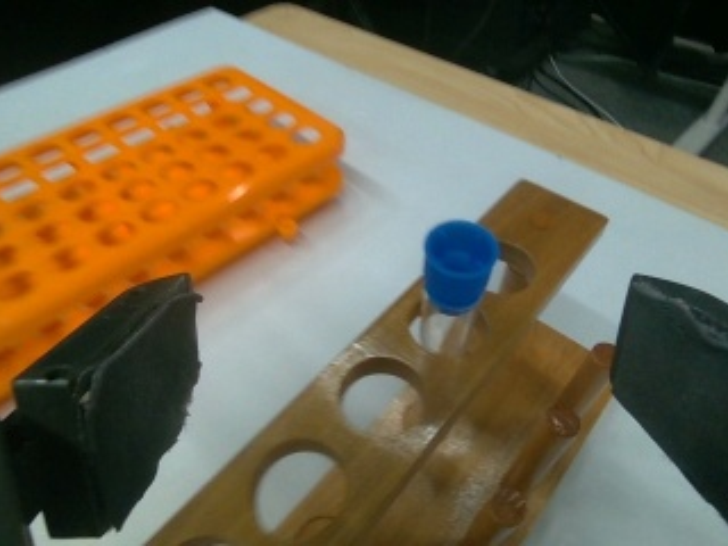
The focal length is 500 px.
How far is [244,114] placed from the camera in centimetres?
29.2

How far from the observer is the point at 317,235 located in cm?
29.1

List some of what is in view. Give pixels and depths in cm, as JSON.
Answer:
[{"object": "lone capped tube", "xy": [458, 285], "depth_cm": 10.8}]

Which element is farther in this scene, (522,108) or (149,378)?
(522,108)

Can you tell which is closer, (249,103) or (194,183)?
(194,183)

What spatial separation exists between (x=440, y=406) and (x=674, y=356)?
63 mm

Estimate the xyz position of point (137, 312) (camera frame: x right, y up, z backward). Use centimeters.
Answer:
(-3.4, -0.6, -7.3)

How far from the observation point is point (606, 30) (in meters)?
1.843

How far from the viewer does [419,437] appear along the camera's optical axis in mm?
122

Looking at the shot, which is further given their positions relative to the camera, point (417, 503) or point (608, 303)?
point (608, 303)

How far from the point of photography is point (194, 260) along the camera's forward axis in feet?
0.821

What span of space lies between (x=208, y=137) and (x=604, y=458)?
250mm

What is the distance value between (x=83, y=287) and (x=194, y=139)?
0.371 feet

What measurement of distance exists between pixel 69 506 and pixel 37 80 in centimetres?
48.1

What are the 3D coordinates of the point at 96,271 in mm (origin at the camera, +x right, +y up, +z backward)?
(-115, 0, -210)

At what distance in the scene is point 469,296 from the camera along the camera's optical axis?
112 millimetres

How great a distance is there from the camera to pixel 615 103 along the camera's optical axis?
1.591m

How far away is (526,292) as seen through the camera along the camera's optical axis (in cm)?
15.2
